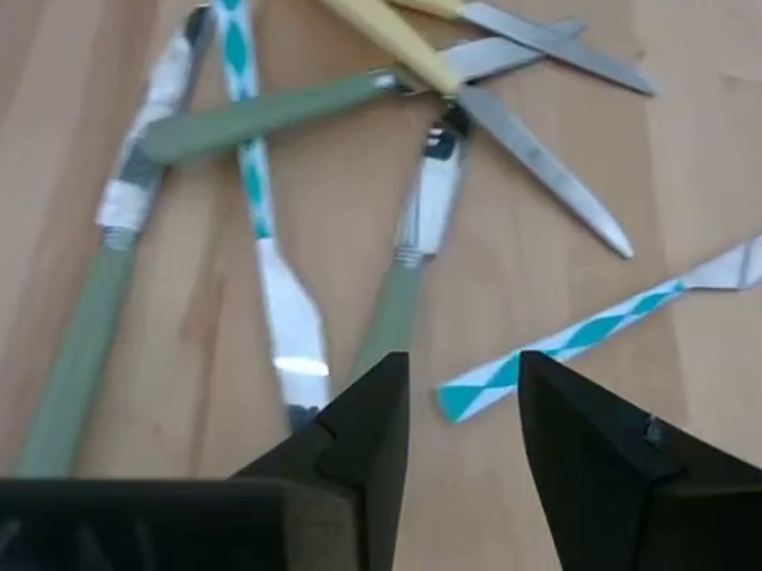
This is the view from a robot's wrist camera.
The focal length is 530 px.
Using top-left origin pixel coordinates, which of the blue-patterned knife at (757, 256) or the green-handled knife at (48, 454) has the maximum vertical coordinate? the green-handled knife
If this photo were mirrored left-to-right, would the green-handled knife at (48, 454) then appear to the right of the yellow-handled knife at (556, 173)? yes
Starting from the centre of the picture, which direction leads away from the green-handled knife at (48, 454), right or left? right
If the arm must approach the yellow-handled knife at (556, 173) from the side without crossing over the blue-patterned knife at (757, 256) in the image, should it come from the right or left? left
